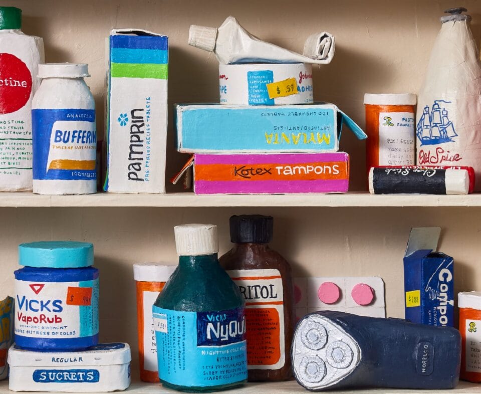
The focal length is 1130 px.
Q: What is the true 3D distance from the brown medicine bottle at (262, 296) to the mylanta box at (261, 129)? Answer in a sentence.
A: The segment joining the brown medicine bottle at (262, 296) and the mylanta box at (261, 129) has a length of 14.2 centimetres.
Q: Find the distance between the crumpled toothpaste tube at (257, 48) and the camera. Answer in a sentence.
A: From where the picture was taken, the crumpled toothpaste tube at (257, 48) is about 91.2 centimetres away.
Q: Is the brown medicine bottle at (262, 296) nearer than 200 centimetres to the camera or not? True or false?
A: true
